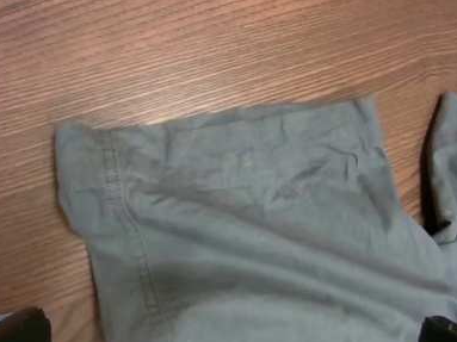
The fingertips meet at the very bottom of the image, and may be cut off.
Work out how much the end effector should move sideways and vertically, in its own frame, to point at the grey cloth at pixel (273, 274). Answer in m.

Right by 0.032 metres and down by 0.136 metres

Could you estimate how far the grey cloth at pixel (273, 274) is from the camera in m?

~0.331 metres

